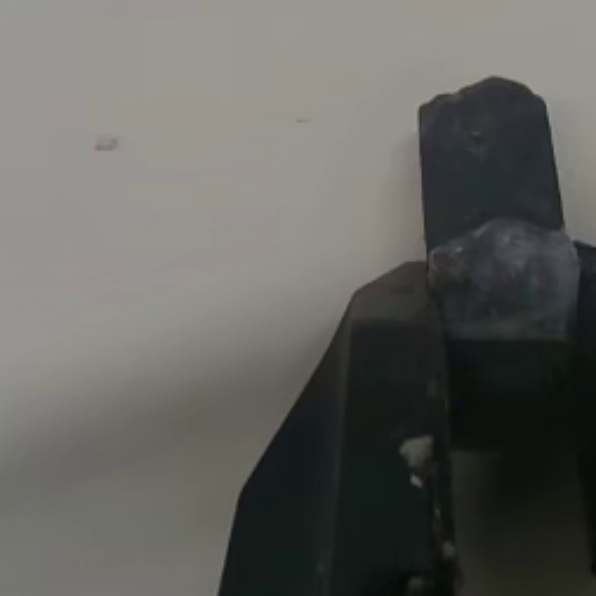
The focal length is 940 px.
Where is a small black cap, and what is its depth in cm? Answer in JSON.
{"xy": [491, 166], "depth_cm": 10.0}
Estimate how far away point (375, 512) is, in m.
0.062
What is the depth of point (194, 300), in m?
0.109
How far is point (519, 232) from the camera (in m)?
0.091
